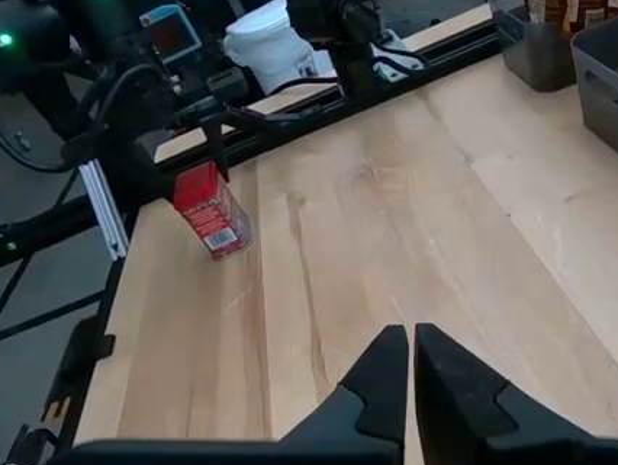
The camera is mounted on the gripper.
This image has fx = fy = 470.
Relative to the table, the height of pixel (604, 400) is 0.0 centimeters.
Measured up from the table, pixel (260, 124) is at 3.9 centimeters.
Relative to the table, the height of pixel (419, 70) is 2.0 centimeters.
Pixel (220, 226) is 3.9 centimeters above the table.
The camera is 29.1 centimeters above the table.
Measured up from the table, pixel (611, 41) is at 6.5 centimeters.
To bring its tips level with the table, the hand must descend 20.2 centimeters.
